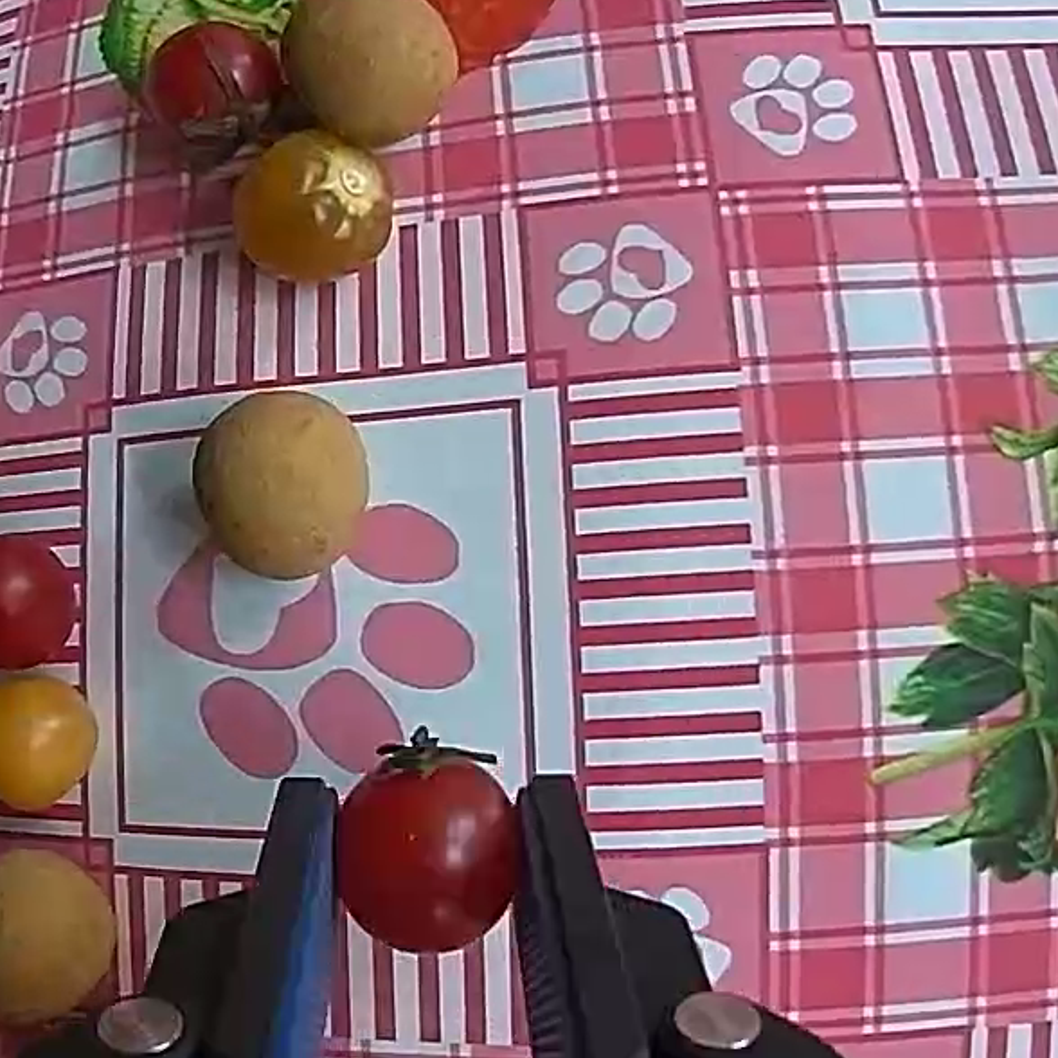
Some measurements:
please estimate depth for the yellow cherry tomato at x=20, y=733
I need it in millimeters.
Roughly 152 millimeters.
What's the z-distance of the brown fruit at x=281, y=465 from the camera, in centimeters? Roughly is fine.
14 centimeters or so.
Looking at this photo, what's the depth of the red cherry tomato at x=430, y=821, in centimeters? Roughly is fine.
About 11 centimeters from the camera.
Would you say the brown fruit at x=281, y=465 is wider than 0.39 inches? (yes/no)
Yes
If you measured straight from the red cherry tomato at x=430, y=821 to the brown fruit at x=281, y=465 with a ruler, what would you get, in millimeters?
54 millimeters or so.
